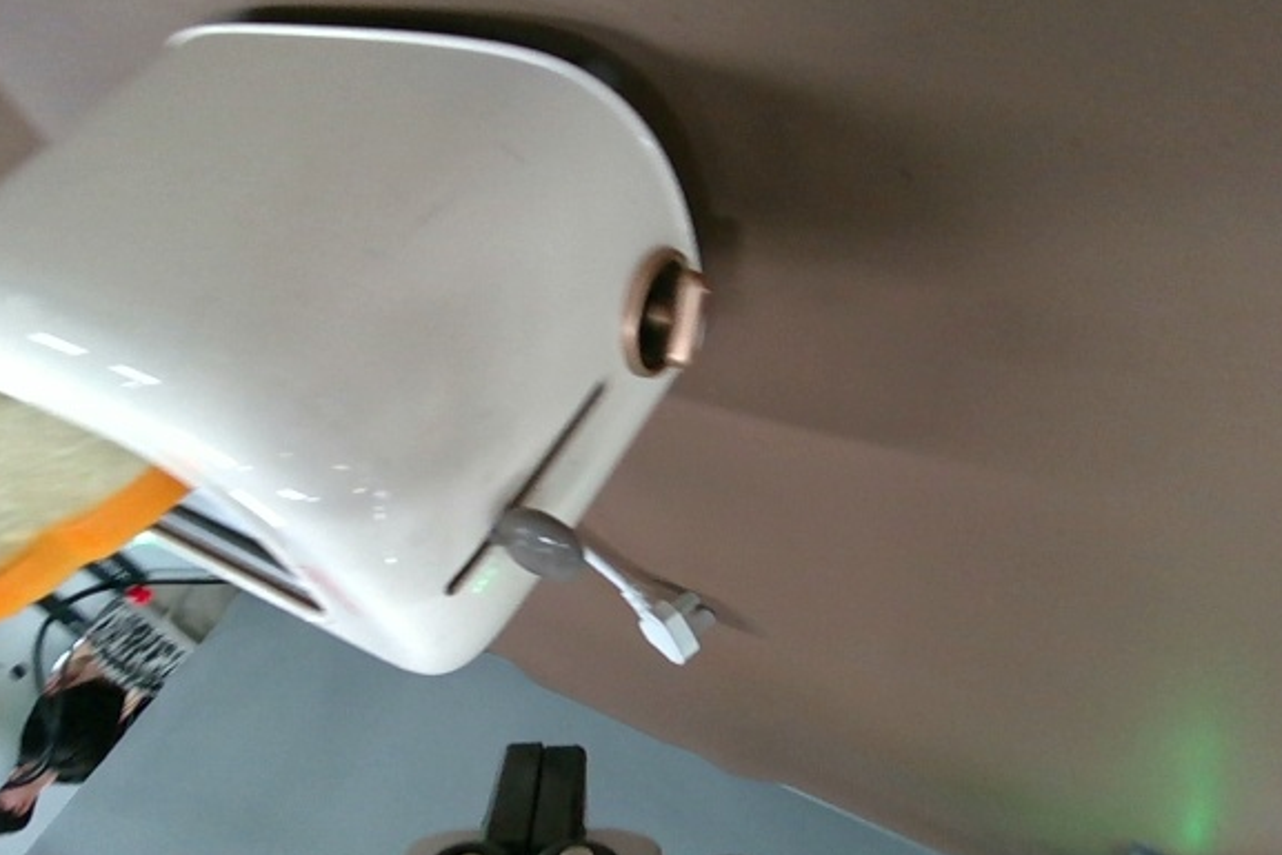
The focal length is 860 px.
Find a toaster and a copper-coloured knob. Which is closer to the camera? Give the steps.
Toaster: at (354, 320), depth ≈ 19.5 cm
Copper-coloured knob: at (667, 312), depth ≈ 25.7 cm
Comparison: 19.5 < 25.7
Closer to the camera: toaster
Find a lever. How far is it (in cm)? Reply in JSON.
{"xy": [554, 549], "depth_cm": 20.9}
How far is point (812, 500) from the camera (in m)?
0.376
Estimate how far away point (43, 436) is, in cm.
23.3
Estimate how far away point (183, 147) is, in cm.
24.8
